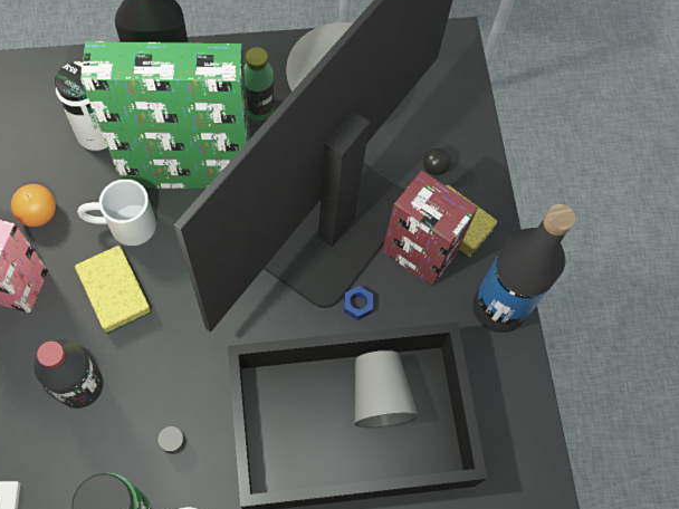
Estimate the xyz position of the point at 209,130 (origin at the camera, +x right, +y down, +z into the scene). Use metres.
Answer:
(-0.168, -0.161, 1.121)

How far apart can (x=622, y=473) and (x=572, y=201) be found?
0.70m

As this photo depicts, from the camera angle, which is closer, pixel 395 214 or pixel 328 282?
pixel 395 214

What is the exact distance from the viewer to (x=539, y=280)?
1036 mm

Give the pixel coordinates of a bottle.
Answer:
(68, 373)

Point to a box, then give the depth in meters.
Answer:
(428, 227), 1.097 meters

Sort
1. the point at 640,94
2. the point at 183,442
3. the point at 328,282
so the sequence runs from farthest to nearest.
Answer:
the point at 640,94
the point at 328,282
the point at 183,442

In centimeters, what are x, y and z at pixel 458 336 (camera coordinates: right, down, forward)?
(15.3, 10.6, 113.1)

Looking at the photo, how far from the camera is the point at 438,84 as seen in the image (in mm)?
1365

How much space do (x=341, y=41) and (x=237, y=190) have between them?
179mm

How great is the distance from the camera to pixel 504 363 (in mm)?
1198

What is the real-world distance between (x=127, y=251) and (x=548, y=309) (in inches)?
49.47

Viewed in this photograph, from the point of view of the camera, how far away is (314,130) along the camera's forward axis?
3.075 feet

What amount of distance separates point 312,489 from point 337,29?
720mm

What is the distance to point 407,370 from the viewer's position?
1.18 metres

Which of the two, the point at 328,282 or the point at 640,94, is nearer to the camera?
the point at 328,282

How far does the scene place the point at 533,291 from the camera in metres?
1.06

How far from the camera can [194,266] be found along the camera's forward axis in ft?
2.84

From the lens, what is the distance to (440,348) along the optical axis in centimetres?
119.8
